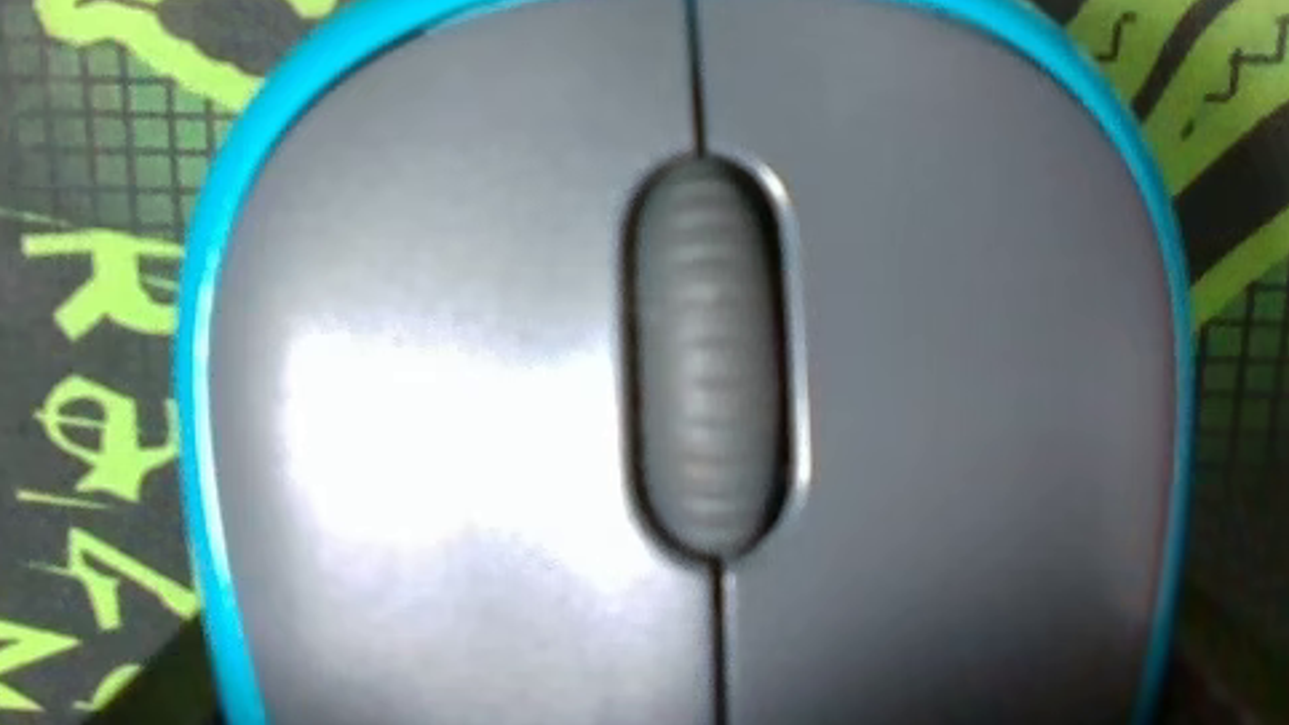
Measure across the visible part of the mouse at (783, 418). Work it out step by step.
True span ≈ 5.3 cm
Edges: (180, 418), (1188, 418)
Span in pixels = 1188 - 180 = 1008 px
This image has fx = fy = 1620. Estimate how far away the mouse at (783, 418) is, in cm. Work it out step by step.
Distance from the camera = focal length * true span / span in pixels = 1620 * 5.3 / 1008 = 8.5 cm
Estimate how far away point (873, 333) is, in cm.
8.1
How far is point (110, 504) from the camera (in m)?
0.162
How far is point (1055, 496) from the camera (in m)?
0.083
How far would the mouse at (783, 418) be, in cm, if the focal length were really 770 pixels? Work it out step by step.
Distance from the camera = focal length * true span / span in pixels = 770 * 5.3 / 1008 = 4.0 cm
